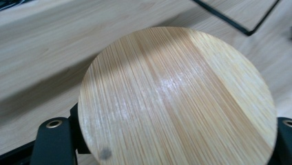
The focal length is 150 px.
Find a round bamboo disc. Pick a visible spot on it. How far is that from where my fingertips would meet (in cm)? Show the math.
Where the fingertips would meet: pixel (159, 91), depth ≈ 11.2 cm
Round bamboo disc: pixel (179, 100), depth ≈ 6.5 cm
Forward = object depth − fingertip depth = 6.5 − 11.2 = -4.7 cm
Right of the fingertips ≈ 0.4 cm
Down from the fingertips ≈ 0.1 cm
Distance = √(forward² + right² + down²) = √((-4.7)² + 0.4² + 0.1²) = 4.7 cm
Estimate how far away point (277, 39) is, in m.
0.311
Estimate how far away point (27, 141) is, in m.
0.213
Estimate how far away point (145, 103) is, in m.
0.065
